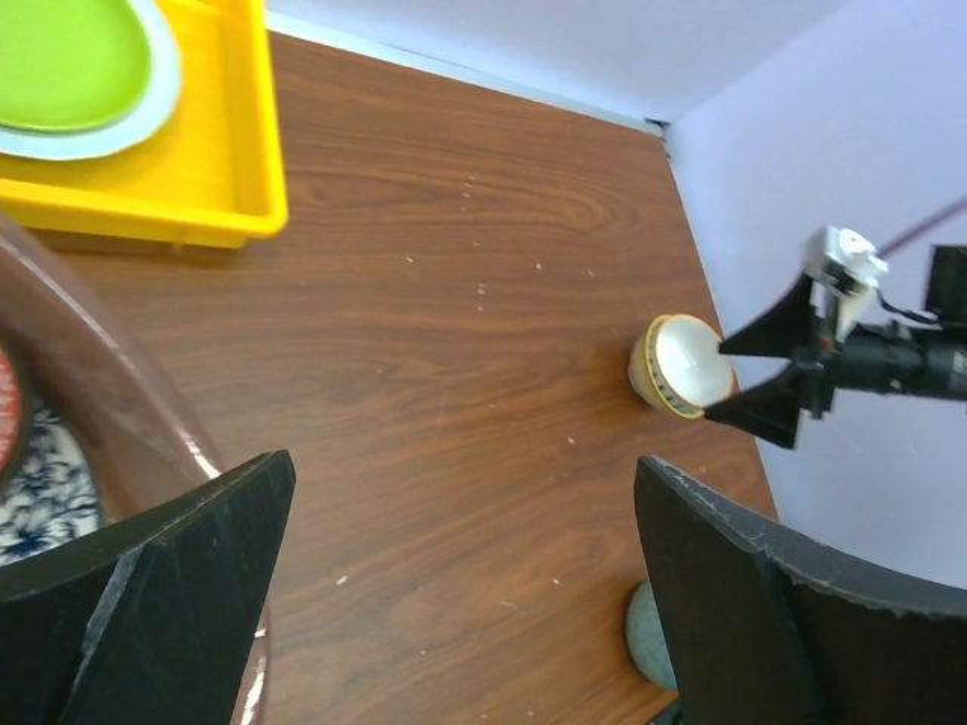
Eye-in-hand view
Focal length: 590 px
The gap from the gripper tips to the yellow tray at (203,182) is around 39.7 centimeters.
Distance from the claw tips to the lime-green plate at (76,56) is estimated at 41.6 centimeters.
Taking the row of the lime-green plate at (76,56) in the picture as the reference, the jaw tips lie below it.
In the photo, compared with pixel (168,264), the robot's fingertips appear lower.
